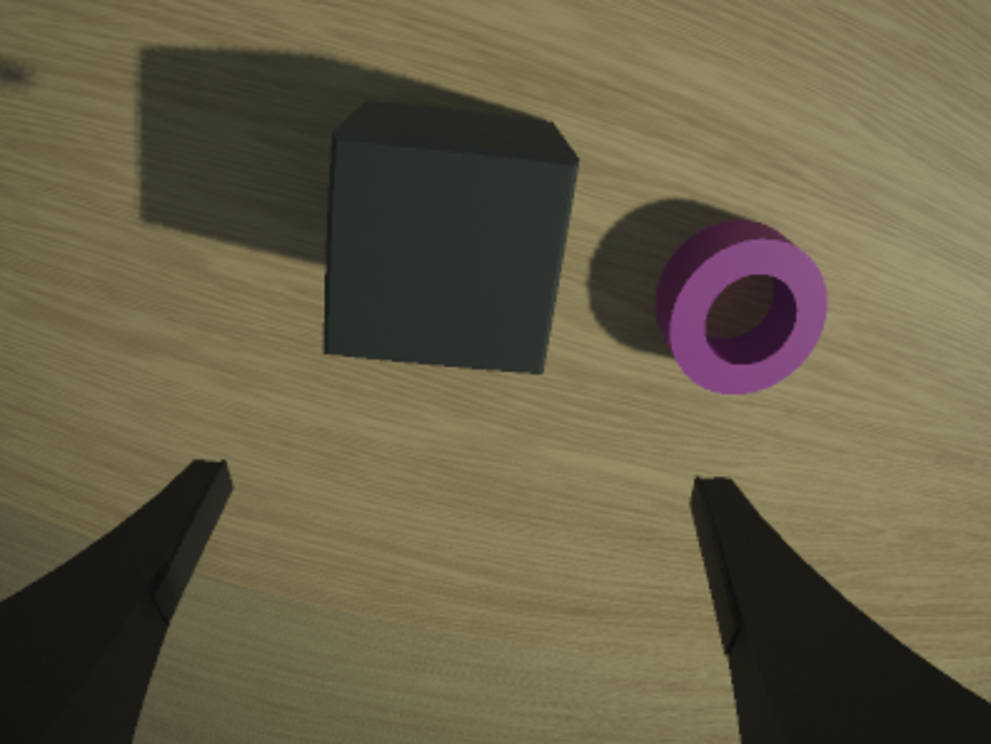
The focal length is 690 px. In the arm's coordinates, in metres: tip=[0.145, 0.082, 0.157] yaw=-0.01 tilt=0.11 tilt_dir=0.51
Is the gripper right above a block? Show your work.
Block: pixel (445, 235)
Spot straight below the gripper: (456, 284)
Gap right in the picture ≈ -0.002 m
Gap up in the picture ≈ 0.012 m
Picture right, in the arm's axes = (cos(yaw), sin(yaw)) = (cos(-0.01), sin(-0.01)) = (1.000, -0.010)
Picture up, in the arm's axes = (-sin(yaw), cos(yaw)) = (0.010, 1.000)
Move = gap right × picture right + gap up × picture up = -0.002 × (1.000, -0.010) + 0.012 × (0.010, 1.000) = (-0.002, 0.012) m
Goal = tip + move = (0.145, 0.082) + (-0.002, 0.012) = (0.143, 0.094) m
Distance to move = √((-0.002)² + 0.012²) = 0.012 m
Lined up (within 0.02 m)? 0.012 < 0.02, so yes
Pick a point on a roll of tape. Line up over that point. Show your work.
Roll of tape: pixel (762, 343)
Spot straight below the gripper: (456, 284)
Gap right in the picture ≈ 0.100 m
Gap up in the picture ≈ -0.042 m
Picture right, in the arm's axes = (cos(yaw), sin(yaw)) = (cos(-0.01), sin(-0.01)) = (1.000, -0.010)
Picture up, in the arm's axes = (-sin(yaw), cos(yaw)) = (0.010, 1.000)
Move = gap right × picture right + gap up × picture up = 0.100 × (1.000, -0.010) + (-0.042) × (0.010, 1.000) = (0.100, -0.043) m
Goal = tip + move = (0.145, 0.082) + (0.100, -0.043) = (0.245, 0.039) m
Distance to move = √(0.100² + (-0.043)²) = 0.109 m
Lined up before the move (within 0.02 m)? 0.109 ≥ 0.02, so no
